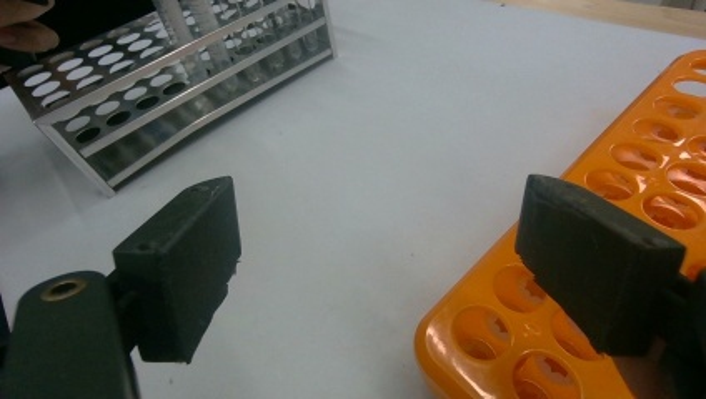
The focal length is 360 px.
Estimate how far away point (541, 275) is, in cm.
8.5
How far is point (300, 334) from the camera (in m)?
0.180
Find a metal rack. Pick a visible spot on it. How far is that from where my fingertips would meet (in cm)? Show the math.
Where the fingertips would meet: pixel (381, 220), depth ≈ 11.2 cm
Metal rack: pixel (124, 107), depth ≈ 27.3 cm
Forward = object depth - fingertip depth = 27.3 - 11.2 = 16.1 cm
Right of the fingertips ≈ -18.3 cm
Down from the fingertips ≈ -7.7 cm
Total distance = √(forward² + right² + down²) = √(16.1² + (-18.3)² + (-7.7)²) = 25.6 cm
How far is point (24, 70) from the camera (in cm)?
27.3
